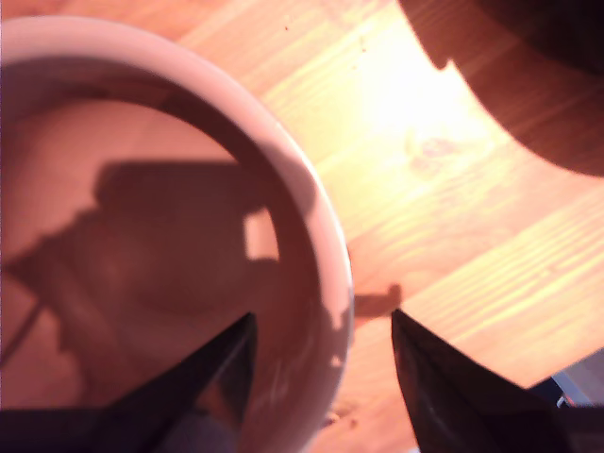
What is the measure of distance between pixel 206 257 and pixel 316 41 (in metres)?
0.114

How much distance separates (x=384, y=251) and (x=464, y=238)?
0.130 feet

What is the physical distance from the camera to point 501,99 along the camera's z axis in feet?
0.645

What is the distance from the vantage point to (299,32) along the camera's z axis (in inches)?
7.65

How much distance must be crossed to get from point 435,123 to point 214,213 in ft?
0.371

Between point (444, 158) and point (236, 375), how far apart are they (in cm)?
14.5

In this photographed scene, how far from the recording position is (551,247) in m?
0.209

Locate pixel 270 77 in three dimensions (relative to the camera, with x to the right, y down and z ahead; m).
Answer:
(-0.016, -0.069, 0.199)

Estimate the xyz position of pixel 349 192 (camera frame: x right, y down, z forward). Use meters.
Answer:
(0.022, -0.016, 0.208)

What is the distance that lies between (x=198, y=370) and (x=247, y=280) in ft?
0.384

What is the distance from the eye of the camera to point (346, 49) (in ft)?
0.640

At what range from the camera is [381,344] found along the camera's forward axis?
22.1 cm

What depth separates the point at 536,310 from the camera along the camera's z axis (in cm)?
21.5

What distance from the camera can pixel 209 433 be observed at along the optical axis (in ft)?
0.304

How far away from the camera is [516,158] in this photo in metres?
0.203

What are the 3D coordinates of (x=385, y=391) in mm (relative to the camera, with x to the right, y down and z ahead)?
(42, 88, 226)

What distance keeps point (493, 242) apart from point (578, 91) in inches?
3.06

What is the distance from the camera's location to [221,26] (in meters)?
0.196
